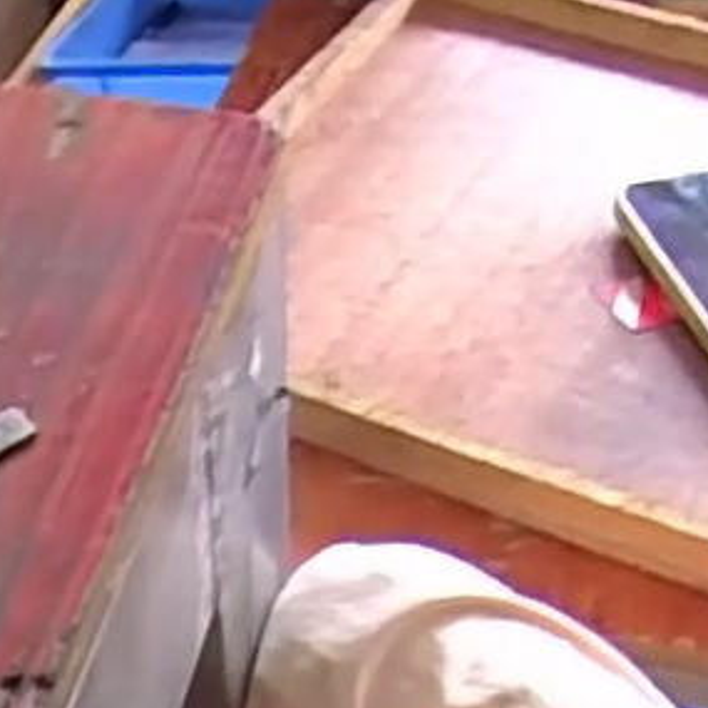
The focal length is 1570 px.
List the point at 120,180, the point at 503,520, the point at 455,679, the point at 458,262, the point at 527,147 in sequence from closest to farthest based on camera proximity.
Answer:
the point at 120,180
the point at 455,679
the point at 503,520
the point at 458,262
the point at 527,147

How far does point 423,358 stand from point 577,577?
14.1 cm

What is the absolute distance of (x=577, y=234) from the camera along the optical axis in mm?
809

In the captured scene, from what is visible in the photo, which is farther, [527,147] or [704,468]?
[527,147]

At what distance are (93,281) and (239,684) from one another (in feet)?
0.61

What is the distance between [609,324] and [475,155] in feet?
0.49

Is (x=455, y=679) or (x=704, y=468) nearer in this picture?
(x=455, y=679)

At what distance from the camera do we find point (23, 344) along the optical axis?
0.41 metres

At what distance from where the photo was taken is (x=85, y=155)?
47.8 cm

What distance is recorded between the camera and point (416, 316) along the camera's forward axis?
753 millimetres

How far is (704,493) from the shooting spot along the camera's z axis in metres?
0.67

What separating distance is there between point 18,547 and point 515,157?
0.55 meters

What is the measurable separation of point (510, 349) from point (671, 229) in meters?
0.11

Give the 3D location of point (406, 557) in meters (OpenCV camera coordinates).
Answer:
(0.019, 0.075, 0.571)

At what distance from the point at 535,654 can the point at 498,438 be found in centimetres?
16.0

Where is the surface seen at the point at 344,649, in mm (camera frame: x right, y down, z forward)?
(-3, 102, 533)

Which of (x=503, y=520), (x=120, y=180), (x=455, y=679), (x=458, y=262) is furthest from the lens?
(x=458, y=262)

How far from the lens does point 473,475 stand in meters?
0.66

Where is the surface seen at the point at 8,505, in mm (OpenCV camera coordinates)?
(-81, 36, 364)

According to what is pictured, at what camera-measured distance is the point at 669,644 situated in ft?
2.02

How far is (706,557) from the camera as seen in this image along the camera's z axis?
625mm

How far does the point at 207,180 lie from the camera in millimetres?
469
